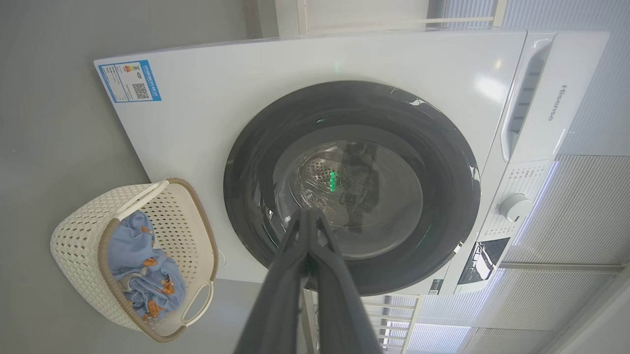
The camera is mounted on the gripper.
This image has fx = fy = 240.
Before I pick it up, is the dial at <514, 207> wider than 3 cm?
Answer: yes
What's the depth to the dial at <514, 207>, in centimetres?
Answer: about 43.5 cm
